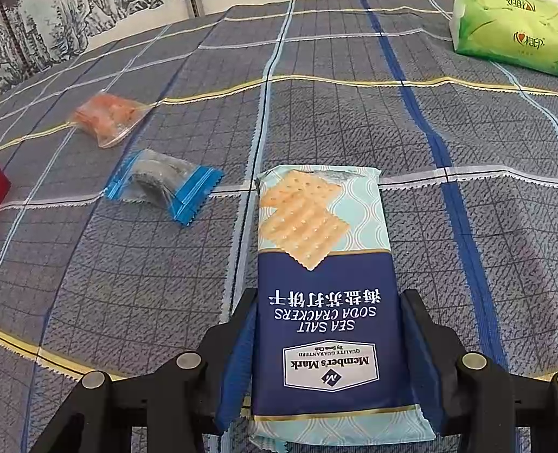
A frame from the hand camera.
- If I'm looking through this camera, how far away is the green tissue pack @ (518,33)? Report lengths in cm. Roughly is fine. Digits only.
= 20
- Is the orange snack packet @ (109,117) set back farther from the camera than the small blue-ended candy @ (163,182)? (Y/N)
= Y
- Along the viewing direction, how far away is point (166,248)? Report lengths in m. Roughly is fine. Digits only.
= 0.17
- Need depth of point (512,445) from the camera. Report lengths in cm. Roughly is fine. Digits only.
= 4
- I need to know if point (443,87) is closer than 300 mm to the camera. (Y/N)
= Y
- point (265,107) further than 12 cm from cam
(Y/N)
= Y
